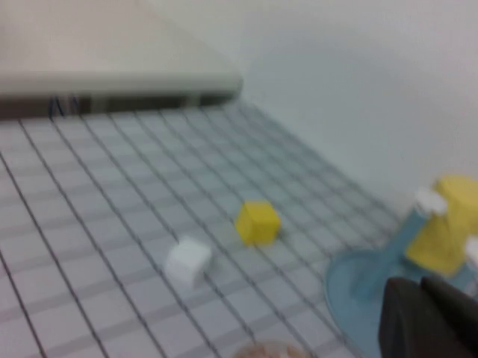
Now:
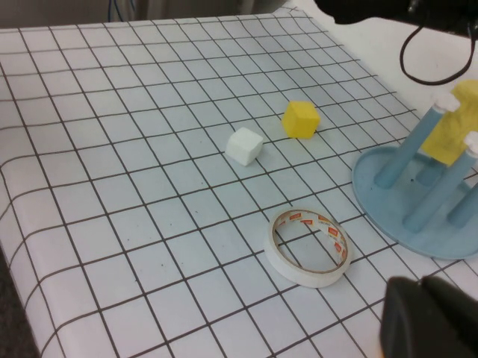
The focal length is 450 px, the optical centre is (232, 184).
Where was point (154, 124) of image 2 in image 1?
[71, 242]
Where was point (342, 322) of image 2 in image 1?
out of view
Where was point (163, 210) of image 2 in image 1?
out of view
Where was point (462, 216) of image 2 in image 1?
hidden
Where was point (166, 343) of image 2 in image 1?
out of view
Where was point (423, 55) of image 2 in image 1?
[383, 144]
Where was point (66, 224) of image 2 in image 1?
out of view
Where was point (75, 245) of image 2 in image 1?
out of view
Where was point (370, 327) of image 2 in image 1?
out of view
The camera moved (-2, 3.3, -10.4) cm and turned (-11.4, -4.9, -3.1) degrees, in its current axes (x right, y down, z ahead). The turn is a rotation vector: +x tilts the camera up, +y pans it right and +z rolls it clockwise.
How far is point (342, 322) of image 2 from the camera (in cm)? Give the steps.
Match in image 1: out of view, so can't triangulate
Depth ≈ 42.5 cm
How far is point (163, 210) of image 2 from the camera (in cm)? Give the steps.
Match in image 1: out of view, so can't triangulate
Depth ≈ 46.2 cm
